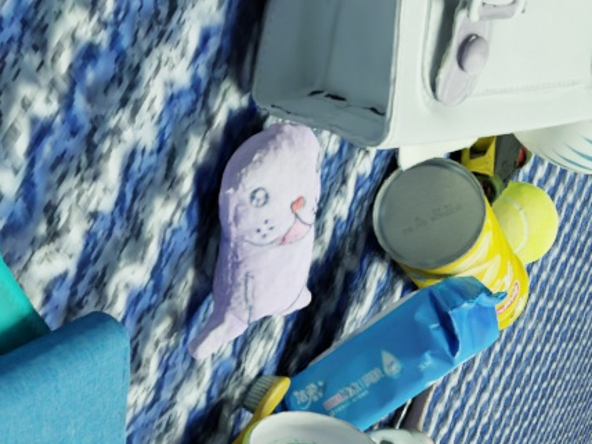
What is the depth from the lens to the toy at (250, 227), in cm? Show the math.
Edge pixels: (272, 124), (231, 341)
True size parallel to the image plane ~ 10.0 cm
Size in the image = sqrt((272 - 231)**2 + (341 - 124)**2) = 221 px
Focal length ~ 1270 px
Distance from the camera = focal length * true size / size in the image = 1270 * 10.0 / 221 = 57.5 cm
